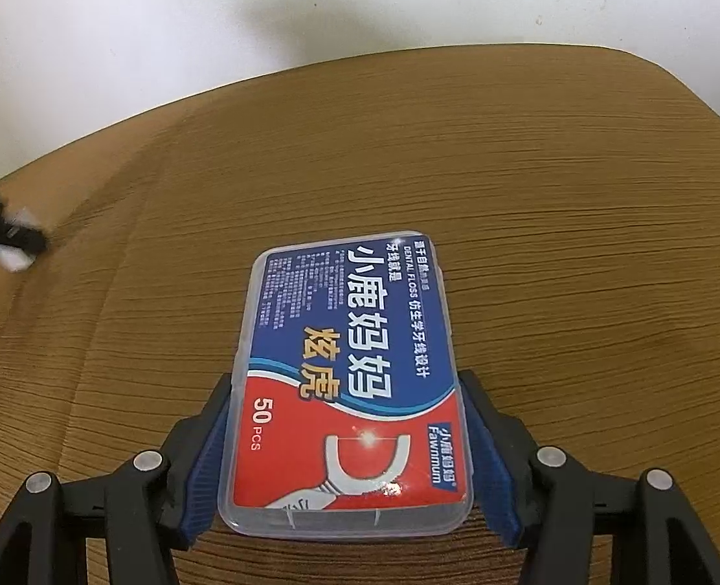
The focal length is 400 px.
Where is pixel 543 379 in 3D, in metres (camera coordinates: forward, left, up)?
(0.126, -0.064, -0.031)

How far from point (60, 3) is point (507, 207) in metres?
0.491

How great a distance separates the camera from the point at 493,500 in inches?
3.07

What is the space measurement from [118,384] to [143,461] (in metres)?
0.091

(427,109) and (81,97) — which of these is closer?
(427,109)

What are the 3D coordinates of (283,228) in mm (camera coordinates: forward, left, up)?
(186, 36, 31)

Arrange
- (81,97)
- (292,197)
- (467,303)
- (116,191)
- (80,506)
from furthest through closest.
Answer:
(81,97) → (116,191) → (292,197) → (467,303) → (80,506)

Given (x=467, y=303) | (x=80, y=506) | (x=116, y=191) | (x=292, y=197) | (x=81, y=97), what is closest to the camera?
(x=80, y=506)

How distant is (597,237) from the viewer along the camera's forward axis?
15.4cm

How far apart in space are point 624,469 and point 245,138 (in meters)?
0.282

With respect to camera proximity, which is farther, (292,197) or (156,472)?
(292,197)

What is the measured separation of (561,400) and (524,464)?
0.173 ft

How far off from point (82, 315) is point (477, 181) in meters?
0.217

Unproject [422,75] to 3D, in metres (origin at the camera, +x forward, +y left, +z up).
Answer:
(0.274, -0.050, 0.168)

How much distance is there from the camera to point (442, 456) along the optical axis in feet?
0.280

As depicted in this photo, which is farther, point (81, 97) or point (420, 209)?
point (81, 97)

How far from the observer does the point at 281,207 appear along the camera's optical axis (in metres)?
0.197

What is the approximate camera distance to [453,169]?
0.640ft

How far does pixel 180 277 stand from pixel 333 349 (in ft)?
0.360

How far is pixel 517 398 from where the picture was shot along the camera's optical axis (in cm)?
12.4

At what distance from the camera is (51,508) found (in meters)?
0.053

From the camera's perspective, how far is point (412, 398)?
95 millimetres

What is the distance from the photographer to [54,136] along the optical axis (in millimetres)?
387
